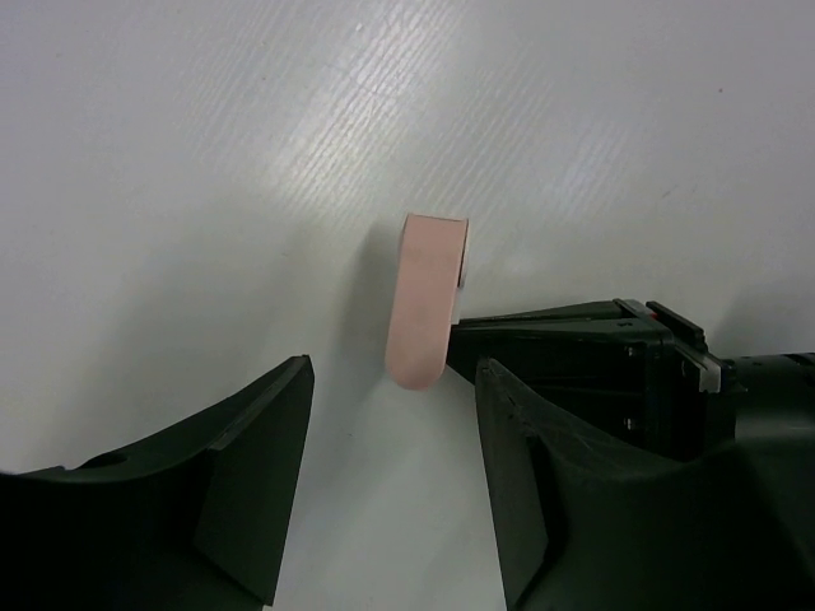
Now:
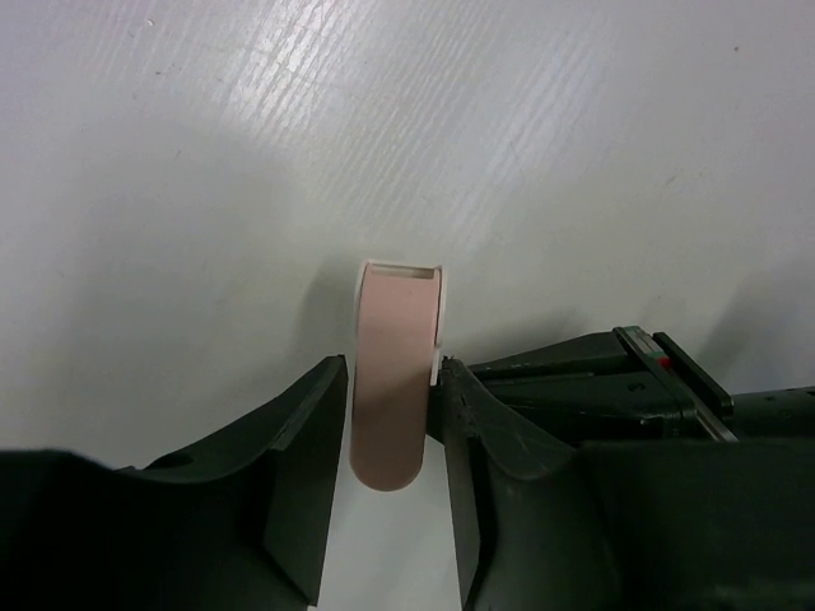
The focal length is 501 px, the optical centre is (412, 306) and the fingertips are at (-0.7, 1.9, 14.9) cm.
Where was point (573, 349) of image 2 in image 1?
[577, 308]
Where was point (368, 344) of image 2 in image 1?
[408, 262]
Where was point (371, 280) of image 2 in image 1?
[412, 220]
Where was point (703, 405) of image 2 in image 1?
[681, 341]
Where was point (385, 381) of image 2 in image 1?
[414, 292]
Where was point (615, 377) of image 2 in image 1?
[608, 320]
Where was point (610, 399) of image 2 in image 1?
[602, 330]
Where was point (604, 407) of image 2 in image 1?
[596, 334]
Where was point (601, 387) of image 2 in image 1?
[596, 325]
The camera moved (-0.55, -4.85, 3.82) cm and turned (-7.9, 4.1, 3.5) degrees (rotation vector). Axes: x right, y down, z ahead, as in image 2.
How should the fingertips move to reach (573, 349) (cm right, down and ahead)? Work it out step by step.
Match in image 1: (577, 308)
Lens distortion: small
Corrected for the turn = (577, 308) rotated by (7.9, -4.1, -3.5) degrees = (537, 230)
Parallax in y = 230 - 349 = -119 px
Pixels from centre = 230 - 306 = -76 px
Depth = (focal length * move down - pixels from centre * move ahead) / parallax = (501 * (-4.85) - (-76) * 3.82) / (-119) = (-2429.85 - (-290.32)) / (-119) = -2139.53 / (-119) = 18.0 cm
Right of the camera = (x - centre x) * depth / focal length = (573 - 412) * 18.0 / 501 = 5.8 cm
Down from the camera = (y - centre y) * depth / focal length = (349 - 306) * 18.0 / 501 = 1.5 cm
Offset = (right, down, depth) - fingertips = (5.8, 1.5, 18.0) - (-0.7, 1.9, 14.9) = (6.5, -0.4, 3.1) cm
Is that point where the fingertips would close? no
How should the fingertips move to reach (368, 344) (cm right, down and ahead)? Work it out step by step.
Match in image 1: (408, 262)
Lens distortion: small
Corrected for the turn = (408, 262) rotated by (7.9, -4.1, -3.5) degrees = (367, 192)
Parallax in y = 192 - 344 = -152 px
Pixels from centre = 192 - 306 = -114 px
Depth = (focal length * move down - pixels from centre * move ahead) / parallax = (501 * (-4.85) - (-114) * 3.82) / (-152) = (-2429.85 - (-435.48)) / (-152) = -1994.37 / (-152) = 13.1 cm
Right of the camera = (x - centre x) * depth / focal length = (368 - 412) * 13.1 / 501 = -1.2 cm
Down from the camera = (y - centre y) * depth / focal length = (344 - 306) * 13.1 / 501 = 1.0 cm
Offset = (right, down, depth) - fingertips = (-1.2, 1.0, 13.1) - (-0.7, 1.9, 14.9) = (-0.5, -0.9, -1.8) cm
Is that point where the fingertips would close? no
